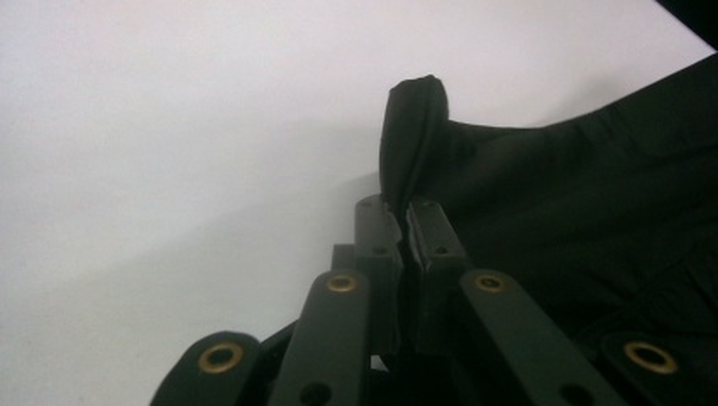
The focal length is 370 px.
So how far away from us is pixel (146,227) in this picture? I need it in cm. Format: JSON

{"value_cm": 13.6}

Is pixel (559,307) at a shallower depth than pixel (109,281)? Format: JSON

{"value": false}

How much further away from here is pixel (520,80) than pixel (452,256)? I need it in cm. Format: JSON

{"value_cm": 17.7}

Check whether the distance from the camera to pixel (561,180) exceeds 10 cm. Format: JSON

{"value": true}

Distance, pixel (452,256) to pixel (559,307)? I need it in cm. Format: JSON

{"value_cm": 12.3}

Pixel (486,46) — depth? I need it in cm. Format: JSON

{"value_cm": 26.9}

